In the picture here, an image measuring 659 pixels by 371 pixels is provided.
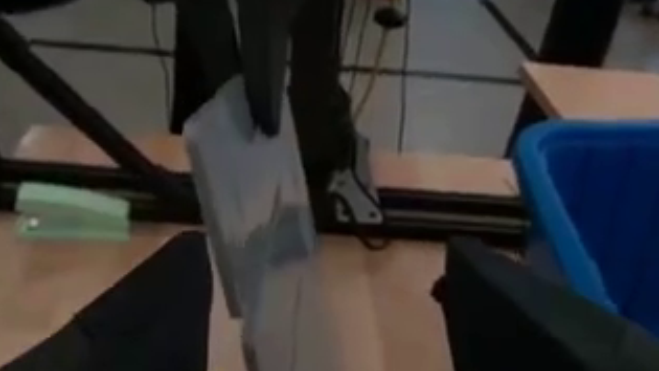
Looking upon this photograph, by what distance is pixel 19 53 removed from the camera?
0.613 meters

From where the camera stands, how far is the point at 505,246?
786 mm

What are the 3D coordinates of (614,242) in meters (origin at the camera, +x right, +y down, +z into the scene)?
(0.236, 0.046, 0.599)

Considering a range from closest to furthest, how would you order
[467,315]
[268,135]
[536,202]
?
[467,315] → [268,135] → [536,202]

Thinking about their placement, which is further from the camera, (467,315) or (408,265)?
(408,265)

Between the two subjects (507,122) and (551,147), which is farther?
(507,122)

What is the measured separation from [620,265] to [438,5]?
3.287 meters

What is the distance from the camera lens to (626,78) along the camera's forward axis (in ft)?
4.199

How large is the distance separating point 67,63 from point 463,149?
60.37 inches

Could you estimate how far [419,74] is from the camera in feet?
9.654

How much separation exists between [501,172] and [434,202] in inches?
5.48

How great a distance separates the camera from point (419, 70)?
2978mm

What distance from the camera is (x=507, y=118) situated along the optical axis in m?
2.717

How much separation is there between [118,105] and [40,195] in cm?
176.1

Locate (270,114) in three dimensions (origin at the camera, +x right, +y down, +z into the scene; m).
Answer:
(-0.017, -0.021, 0.194)

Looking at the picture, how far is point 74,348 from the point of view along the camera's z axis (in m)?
0.066

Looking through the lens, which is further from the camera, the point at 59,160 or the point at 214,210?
the point at 59,160

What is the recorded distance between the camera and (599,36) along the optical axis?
57.49 inches

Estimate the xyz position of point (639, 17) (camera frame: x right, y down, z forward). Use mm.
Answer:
(1697, -931, 3885)

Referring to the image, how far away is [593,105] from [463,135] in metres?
1.402

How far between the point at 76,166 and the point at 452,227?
1.417 feet

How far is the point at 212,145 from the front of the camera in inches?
6.49

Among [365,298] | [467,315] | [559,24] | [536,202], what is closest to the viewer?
[467,315]
